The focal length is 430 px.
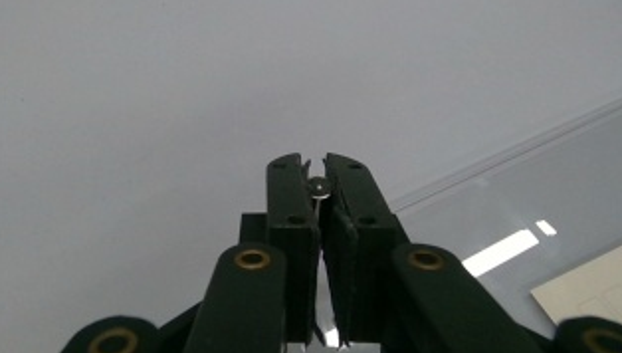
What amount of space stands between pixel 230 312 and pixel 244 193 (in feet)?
0.361

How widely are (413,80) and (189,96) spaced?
10.5 centimetres

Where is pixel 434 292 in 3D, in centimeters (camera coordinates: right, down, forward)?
(1.8, 1.7, 6.7)

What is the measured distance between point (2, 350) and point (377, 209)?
0.132 meters

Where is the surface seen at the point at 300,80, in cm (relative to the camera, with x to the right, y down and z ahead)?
(-0.6, -4.6, 20.4)

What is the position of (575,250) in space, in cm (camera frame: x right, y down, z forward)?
(9.4, 2.6, 16.3)

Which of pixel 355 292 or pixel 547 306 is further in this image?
pixel 547 306

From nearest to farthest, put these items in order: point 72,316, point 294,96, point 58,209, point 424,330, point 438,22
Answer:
point 424,330 < point 72,316 < point 58,209 < point 294,96 < point 438,22

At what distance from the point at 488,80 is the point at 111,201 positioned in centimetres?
17.6

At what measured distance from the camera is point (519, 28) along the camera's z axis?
23.1 cm

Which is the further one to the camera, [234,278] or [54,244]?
[54,244]

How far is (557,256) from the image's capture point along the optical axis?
161 millimetres

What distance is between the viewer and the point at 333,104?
19.6cm

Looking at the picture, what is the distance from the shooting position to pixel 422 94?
202 mm

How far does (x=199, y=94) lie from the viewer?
0.197 m

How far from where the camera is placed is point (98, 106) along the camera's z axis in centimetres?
19.0

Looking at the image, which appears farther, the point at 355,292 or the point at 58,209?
the point at 58,209

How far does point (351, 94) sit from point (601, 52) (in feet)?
0.417

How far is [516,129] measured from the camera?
0.632 feet

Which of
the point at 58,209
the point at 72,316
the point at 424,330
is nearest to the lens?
the point at 424,330

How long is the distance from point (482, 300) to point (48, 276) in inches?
5.67

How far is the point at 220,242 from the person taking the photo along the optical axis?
0.156 meters

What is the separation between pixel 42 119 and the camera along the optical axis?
184mm
